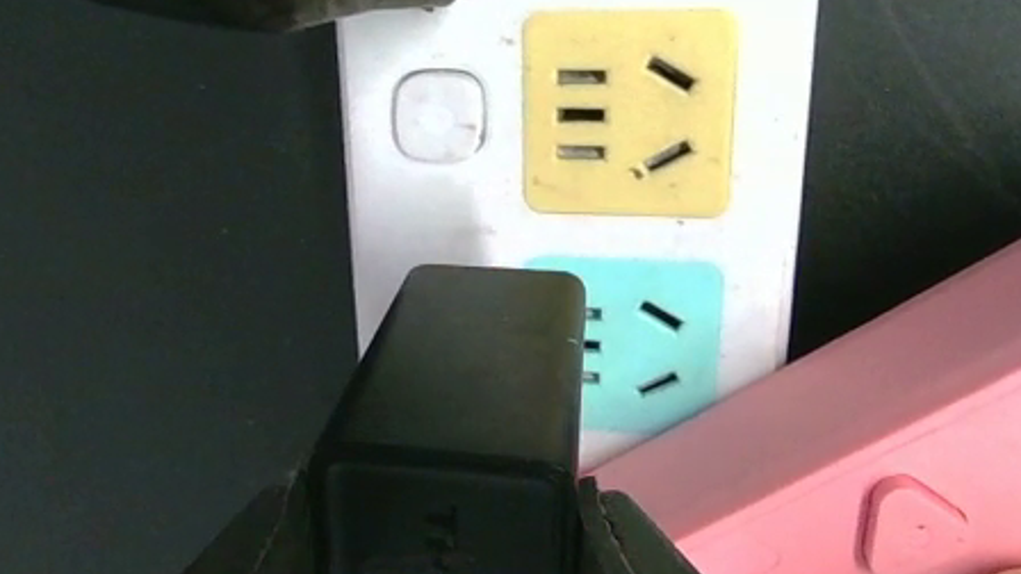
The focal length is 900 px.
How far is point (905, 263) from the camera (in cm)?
17.1
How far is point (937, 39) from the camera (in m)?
0.158
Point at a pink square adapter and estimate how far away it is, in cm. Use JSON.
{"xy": [972, 438], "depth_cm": 12.2}
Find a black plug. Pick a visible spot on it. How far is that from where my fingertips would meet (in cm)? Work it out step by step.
Where the fingertips would meet: pixel (445, 536), depth ≈ 9.6 cm
Black plug: pixel (445, 465), depth ≈ 8.7 cm
Forward = object depth − fingertip depth = 8.7 − 9.6 = -0.9 cm
Right of the fingertips ≈ 0.0 cm
Down from the fingertips ≈ -1.0 cm
Distance = √(forward² + right² + down²) = √((-0.9)² + 0.0² + (-1.0)²) = 1.3 cm
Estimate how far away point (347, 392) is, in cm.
10.0
